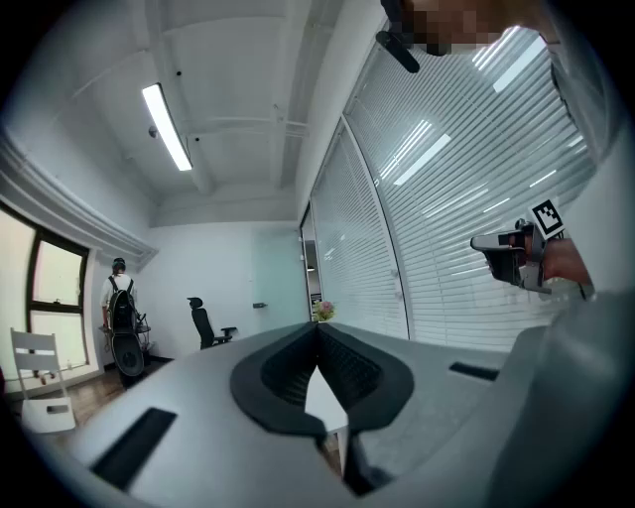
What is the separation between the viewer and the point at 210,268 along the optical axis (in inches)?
86.32

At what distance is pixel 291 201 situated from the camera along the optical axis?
3028 millimetres

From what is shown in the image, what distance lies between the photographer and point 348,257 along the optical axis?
3.540ft

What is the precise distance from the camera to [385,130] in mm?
601

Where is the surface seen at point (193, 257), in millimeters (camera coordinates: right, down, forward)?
(-2104, 125, 2158)

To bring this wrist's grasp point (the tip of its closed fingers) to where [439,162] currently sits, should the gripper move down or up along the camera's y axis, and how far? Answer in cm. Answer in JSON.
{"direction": "up", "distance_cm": 36.1}

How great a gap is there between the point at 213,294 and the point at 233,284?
0.37 metres

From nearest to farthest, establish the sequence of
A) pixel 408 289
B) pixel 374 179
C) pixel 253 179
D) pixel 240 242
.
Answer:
pixel 408 289 < pixel 374 179 < pixel 240 242 < pixel 253 179

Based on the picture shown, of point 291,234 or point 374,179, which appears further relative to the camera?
point 291,234

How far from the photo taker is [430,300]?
462 mm

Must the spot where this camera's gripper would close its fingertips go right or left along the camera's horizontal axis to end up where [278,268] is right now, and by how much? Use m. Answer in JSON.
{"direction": "left", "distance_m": 0.653}

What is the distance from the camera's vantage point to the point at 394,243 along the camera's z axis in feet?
2.07

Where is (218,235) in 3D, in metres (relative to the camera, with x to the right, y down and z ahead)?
(-1.731, -0.259, 2.380)

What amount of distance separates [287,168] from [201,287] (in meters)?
2.68

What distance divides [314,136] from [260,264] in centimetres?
206.0

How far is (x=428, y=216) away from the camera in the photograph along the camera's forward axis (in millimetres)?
468

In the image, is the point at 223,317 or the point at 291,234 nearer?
the point at 223,317

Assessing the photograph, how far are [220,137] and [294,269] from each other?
8.158 feet

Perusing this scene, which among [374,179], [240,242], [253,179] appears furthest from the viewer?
[253,179]

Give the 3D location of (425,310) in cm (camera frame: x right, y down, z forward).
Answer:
(41.3, 22.8, 47.7)

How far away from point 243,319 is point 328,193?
219.2cm

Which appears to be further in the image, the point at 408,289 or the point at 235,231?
the point at 235,231

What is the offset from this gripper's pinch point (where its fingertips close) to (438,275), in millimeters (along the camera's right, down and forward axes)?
(417, 35, 328)

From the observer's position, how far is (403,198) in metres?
0.57

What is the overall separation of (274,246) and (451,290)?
8.175 ft

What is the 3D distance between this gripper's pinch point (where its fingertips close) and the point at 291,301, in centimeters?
242.2

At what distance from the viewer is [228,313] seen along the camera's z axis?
2074 mm
